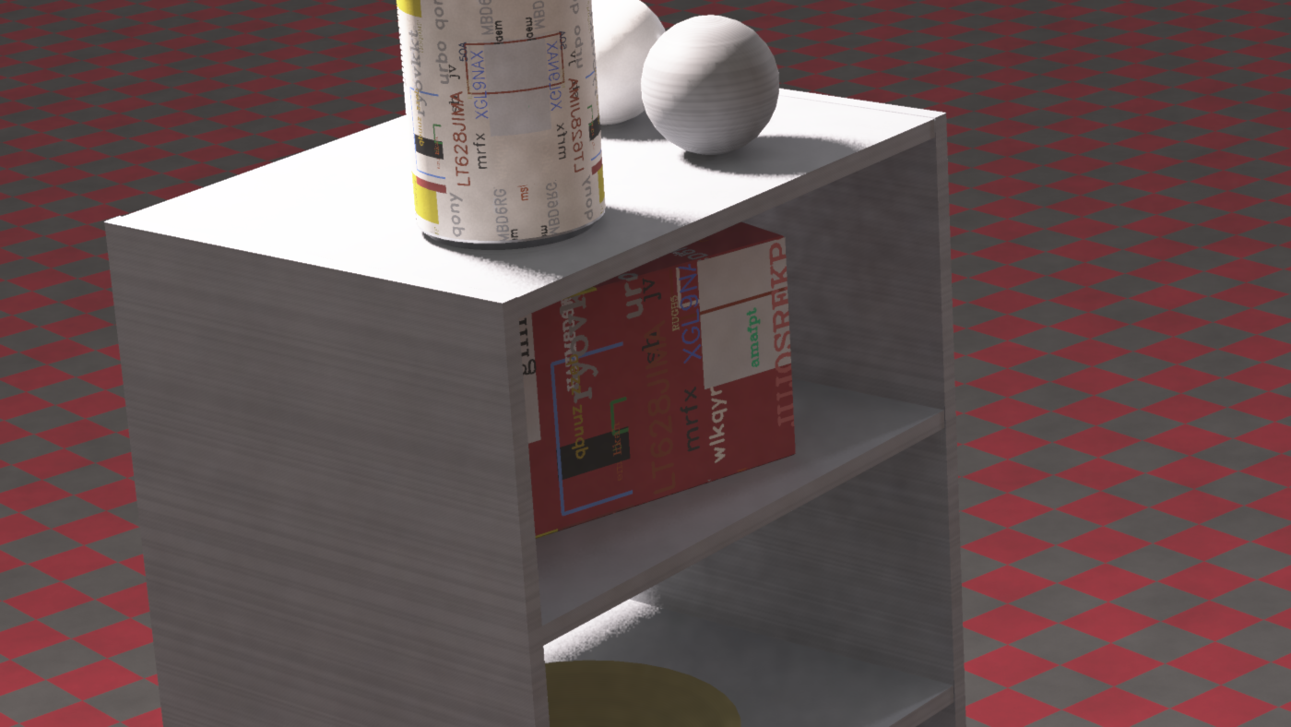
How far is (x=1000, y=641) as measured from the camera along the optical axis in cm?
224.7

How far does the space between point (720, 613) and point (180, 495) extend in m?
0.317

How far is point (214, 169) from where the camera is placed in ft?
11.206

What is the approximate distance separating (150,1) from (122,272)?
2779 mm

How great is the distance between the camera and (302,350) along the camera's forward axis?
52.81 inches

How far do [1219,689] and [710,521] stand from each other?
32.91 inches

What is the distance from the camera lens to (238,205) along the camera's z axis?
140.6cm

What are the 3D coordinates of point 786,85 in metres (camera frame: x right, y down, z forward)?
(0.145, -0.286, 3.585)

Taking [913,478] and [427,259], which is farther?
[913,478]

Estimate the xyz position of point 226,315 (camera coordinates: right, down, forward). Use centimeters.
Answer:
(-16.4, -1.9, 136.3)

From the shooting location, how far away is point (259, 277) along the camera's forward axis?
52.93 inches

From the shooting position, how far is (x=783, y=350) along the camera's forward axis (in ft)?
4.757

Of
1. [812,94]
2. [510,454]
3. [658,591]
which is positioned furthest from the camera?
[658,591]

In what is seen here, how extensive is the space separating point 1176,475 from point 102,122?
149.3cm

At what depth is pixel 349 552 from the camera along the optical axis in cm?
135.9

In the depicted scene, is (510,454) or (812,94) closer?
(510,454)

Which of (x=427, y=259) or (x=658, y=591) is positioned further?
(x=658, y=591)

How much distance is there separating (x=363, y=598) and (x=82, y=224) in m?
1.959

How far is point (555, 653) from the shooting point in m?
1.610

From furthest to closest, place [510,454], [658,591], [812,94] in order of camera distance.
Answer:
1. [658,591]
2. [812,94]
3. [510,454]

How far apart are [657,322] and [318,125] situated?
217.7 centimetres

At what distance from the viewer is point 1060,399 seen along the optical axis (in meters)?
2.661

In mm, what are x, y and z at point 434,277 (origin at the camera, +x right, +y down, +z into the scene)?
(-79, -32, 1300)
